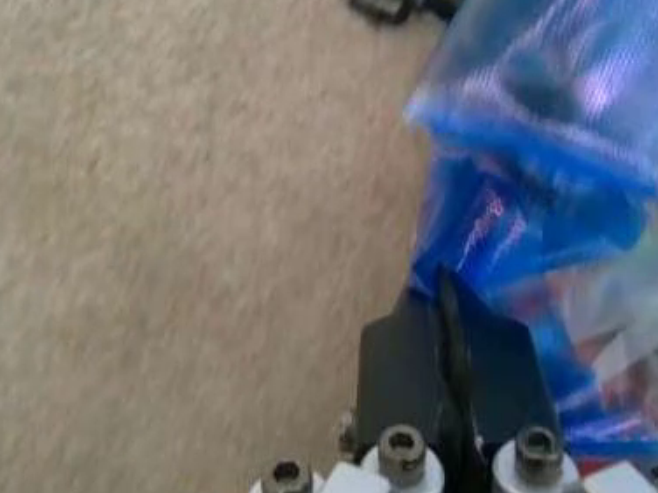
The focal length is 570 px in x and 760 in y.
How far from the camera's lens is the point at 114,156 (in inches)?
14.39

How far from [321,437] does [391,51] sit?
0.222 metres

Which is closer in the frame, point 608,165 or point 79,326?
point 608,165

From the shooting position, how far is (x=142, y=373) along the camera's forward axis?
0.324m

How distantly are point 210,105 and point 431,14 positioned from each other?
17.9 centimetres

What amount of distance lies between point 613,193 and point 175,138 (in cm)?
31.8

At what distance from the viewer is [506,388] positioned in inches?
3.85

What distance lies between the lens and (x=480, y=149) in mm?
109

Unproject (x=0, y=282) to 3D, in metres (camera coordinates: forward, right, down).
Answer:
(0.329, -0.181, 0.016)

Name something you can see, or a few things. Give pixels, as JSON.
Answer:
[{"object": "garbage bag", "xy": [599, 74]}]

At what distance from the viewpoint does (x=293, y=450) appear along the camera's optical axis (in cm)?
32.0

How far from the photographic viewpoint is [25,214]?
34.5 centimetres

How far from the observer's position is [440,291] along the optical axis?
12.1 centimetres

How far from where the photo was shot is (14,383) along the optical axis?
0.313m

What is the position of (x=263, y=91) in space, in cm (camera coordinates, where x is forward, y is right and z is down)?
(39.7, -4.4, -7.8)

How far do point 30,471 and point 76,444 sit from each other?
0.075ft

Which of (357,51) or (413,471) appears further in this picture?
(357,51)

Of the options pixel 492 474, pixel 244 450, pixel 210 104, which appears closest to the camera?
pixel 492 474
